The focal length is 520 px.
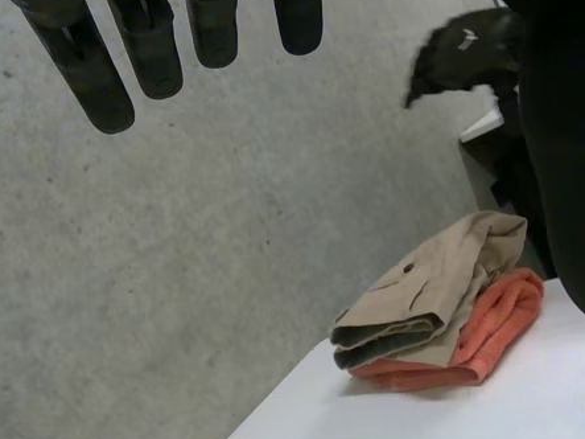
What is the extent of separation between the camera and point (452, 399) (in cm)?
53.6

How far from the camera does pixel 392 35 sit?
158.8 centimetres

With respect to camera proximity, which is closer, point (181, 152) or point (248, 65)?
point (181, 152)

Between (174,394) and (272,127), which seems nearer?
(174,394)

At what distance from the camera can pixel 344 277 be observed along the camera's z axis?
1.076 metres

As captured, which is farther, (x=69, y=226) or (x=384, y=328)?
(x=69, y=226)

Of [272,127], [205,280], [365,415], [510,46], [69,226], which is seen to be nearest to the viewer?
[510,46]

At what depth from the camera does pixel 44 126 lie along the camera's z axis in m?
0.730

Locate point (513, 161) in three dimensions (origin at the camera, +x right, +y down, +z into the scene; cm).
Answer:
(77.1, -20.0, 178.9)

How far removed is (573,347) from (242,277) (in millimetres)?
531

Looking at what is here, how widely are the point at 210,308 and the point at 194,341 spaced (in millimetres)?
62

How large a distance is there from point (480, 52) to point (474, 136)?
4.087ft

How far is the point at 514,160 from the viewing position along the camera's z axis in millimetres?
1785

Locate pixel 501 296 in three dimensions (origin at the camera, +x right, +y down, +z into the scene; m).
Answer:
(0.242, 0.090, 0.587)

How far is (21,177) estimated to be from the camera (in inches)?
27.05

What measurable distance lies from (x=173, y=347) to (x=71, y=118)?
14.18 inches

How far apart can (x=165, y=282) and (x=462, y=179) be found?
45.39 inches

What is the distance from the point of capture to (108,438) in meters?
0.651

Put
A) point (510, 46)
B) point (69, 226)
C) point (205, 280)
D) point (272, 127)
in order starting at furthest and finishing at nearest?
point (272, 127), point (205, 280), point (69, 226), point (510, 46)

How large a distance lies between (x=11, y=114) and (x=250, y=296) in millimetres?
441

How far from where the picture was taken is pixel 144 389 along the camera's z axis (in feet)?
2.309

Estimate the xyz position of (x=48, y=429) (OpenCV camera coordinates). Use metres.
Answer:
(-0.289, 0.248, 0.608)

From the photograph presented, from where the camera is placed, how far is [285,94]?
113.1cm
